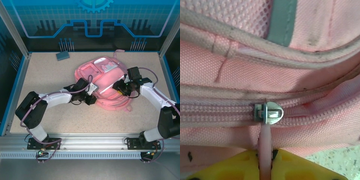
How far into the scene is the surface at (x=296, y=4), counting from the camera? That's 67 mm.
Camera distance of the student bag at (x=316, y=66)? Close to 80 mm.
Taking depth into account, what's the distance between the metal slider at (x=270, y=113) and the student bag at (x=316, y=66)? approx 28 mm
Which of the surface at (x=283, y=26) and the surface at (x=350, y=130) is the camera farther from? The surface at (x=350, y=130) is the more distant one.
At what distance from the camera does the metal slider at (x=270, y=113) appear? The depth is 82 mm.
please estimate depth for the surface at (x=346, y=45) Around 84 mm.
